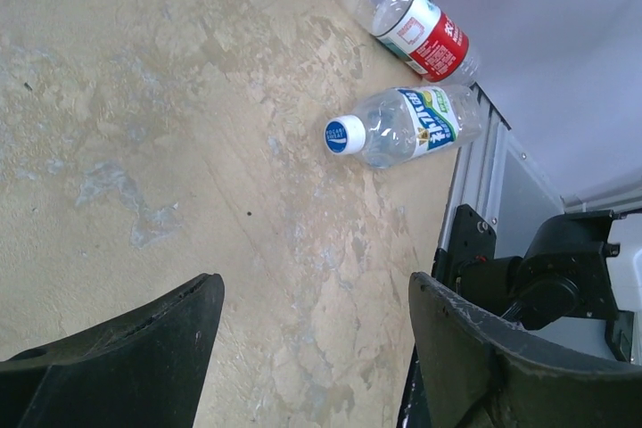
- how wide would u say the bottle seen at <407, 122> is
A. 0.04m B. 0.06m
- B. 0.06m
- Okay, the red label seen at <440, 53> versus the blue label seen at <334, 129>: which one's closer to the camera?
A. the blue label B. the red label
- A. the blue label
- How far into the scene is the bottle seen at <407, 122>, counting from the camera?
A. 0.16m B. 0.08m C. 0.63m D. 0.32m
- D. 0.32m
